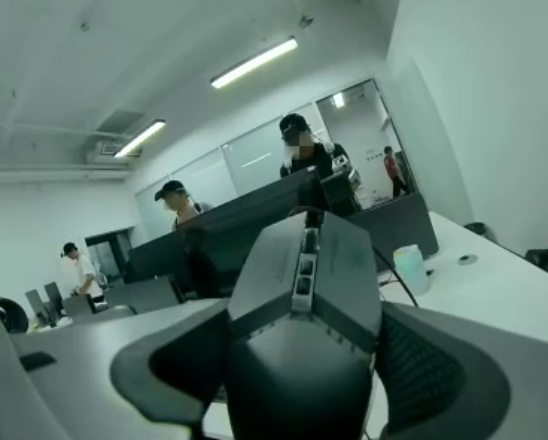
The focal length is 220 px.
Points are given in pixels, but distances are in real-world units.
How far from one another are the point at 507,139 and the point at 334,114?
2.326 meters

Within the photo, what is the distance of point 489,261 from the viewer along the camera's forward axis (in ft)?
1.594

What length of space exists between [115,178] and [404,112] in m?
5.433

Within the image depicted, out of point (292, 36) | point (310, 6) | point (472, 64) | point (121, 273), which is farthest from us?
point (121, 273)

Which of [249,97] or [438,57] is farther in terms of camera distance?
[249,97]

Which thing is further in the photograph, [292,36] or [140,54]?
[140,54]

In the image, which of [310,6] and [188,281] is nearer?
[188,281]

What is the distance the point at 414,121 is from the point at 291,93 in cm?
174.5

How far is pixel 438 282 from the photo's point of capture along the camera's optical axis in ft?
1.805

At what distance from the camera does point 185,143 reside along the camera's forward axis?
3.665 m

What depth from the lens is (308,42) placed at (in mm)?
2601

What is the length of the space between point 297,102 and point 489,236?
285.0cm

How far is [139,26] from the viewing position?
6.121 feet

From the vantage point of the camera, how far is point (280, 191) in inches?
29.34

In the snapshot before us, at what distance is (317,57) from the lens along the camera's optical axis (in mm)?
2623

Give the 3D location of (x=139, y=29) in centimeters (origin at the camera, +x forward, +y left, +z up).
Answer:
(190.7, 165.3, 210.3)

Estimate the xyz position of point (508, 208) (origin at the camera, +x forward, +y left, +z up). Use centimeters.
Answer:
(111.8, -169.8, 3.8)

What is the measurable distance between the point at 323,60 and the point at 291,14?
812mm

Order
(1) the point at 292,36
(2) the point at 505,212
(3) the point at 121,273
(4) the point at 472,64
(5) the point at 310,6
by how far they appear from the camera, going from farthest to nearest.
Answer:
(3) the point at 121,273
(5) the point at 310,6
(1) the point at 292,36
(2) the point at 505,212
(4) the point at 472,64

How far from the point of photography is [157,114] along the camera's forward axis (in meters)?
3.722

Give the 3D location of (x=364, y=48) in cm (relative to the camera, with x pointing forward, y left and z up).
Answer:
(237.3, -116.8, 233.4)

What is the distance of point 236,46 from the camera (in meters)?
2.787

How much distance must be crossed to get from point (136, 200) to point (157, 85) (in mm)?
2364
